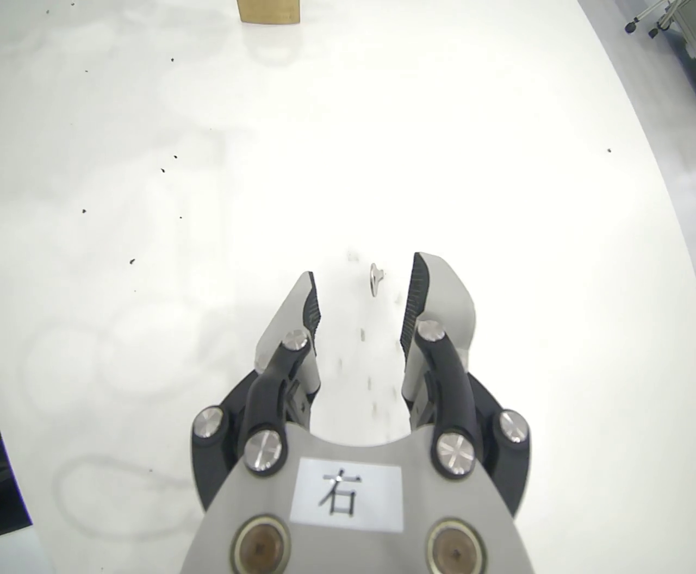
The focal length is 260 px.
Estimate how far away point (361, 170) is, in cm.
18.0
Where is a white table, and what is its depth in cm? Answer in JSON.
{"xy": [490, 162], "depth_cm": 19.5}
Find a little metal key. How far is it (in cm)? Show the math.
Location: (375, 276)
Edges: (376, 265), (376, 295)
Size in the image = 295 - 265 = 30 px
True size ~ 2.0 cm
Depth = focal length * true size / size in the image = 260 * 2.0 / 30 = 17.3 cm
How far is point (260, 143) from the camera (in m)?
0.17
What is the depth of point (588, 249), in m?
0.20
